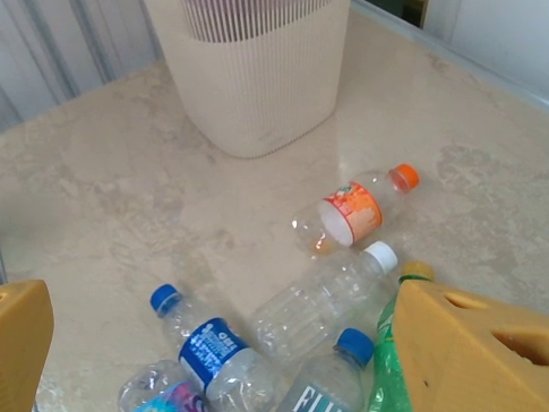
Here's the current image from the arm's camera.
[request] Seen from the camera, does reaching the orange-capped bottle located at <339, 221> from its right put the hand between the blue-capped bottle located at <240, 383> and the orange-capped bottle located at <339, 221>?
(1) no
(2) yes
[reply] (1) no
[request] Would a leftward swipe starting at the orange-capped bottle located at <339, 221>, as seen by the camera, head toward the blue-capped bottle located at <240, 383>?
(1) yes
(2) no
[reply] (1) yes
